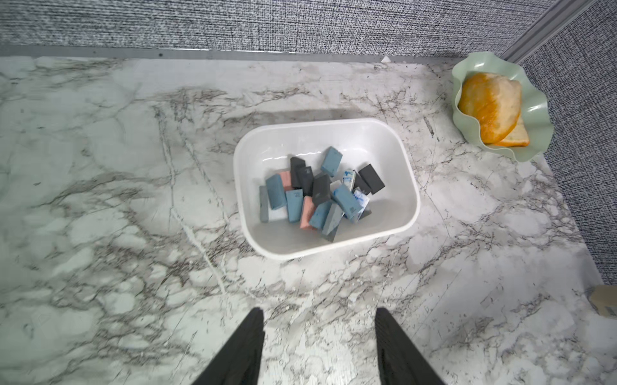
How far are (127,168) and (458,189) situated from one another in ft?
1.734

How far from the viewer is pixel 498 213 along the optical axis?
40.9 centimetres

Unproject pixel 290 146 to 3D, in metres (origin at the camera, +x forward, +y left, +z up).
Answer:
(0.323, 0.036, 0.069)

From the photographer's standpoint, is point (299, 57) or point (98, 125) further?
point (299, 57)

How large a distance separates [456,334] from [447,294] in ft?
0.174

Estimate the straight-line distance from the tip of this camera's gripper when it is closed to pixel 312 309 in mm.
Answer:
217

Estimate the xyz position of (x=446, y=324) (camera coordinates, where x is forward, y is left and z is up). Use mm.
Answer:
(329, -200, -183)

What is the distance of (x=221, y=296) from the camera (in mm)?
272

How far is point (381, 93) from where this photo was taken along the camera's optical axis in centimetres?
42.1

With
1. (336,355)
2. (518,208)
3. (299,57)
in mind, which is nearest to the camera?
(336,355)

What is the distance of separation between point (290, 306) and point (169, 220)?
19.0 cm

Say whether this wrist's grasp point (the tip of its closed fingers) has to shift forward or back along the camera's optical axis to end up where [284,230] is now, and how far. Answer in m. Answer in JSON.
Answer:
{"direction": "forward", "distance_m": 0.211}

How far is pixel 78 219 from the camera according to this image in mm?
259

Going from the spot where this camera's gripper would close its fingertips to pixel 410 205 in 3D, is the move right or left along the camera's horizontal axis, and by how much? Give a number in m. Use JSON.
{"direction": "right", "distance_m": 0.136}

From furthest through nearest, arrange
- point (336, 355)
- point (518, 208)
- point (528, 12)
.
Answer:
point (528, 12)
point (518, 208)
point (336, 355)

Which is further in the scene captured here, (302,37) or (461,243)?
(302,37)

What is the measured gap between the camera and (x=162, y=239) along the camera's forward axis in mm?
273

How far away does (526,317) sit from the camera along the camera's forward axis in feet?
1.192

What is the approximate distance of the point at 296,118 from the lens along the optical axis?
364mm

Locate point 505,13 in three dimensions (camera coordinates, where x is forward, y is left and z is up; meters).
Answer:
(0.464, -0.408, 0.369)

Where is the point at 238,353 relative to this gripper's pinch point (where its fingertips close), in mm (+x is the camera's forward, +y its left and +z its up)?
(-28, 24, 4)

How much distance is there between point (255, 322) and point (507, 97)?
0.509 m

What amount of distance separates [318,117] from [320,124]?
0.084 m

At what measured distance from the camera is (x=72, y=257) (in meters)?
0.248

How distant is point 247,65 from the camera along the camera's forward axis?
0.369 metres

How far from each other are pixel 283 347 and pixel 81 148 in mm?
355

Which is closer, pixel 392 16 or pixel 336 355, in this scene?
pixel 336 355
